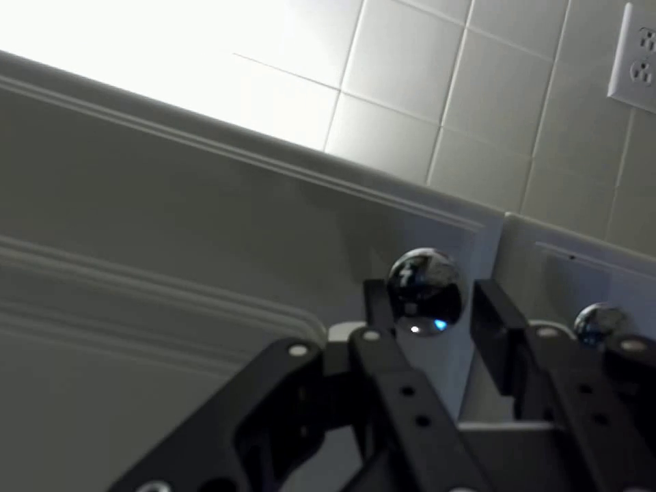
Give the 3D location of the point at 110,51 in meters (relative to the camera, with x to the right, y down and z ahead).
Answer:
(-0.194, -0.174, 0.456)

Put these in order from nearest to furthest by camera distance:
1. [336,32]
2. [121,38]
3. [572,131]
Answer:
[121,38] < [336,32] < [572,131]

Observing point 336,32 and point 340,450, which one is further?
point 336,32

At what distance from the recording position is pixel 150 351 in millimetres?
172

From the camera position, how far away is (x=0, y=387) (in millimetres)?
163

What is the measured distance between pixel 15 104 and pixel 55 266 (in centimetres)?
5.2

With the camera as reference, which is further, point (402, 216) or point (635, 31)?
point (635, 31)

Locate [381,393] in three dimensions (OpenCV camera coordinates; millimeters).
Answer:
(10, 28, 96)

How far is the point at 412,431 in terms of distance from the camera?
3.33 inches

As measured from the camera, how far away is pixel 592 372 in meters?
0.101

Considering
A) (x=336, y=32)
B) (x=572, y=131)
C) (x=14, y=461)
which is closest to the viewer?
(x=14, y=461)

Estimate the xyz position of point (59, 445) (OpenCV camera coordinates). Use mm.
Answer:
(-88, 65, 166)

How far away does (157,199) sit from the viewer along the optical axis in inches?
6.70

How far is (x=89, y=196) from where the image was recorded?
0.166 meters

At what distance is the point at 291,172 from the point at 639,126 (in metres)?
0.535

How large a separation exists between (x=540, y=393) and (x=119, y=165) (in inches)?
5.60

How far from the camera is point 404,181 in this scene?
0.189 m

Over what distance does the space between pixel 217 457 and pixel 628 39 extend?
0.643 metres

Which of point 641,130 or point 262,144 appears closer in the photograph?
point 262,144

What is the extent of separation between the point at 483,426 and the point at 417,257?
8.4cm

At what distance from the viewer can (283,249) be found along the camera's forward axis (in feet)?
0.587

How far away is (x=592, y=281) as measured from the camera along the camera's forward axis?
0.206 metres

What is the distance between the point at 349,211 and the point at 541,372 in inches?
3.77
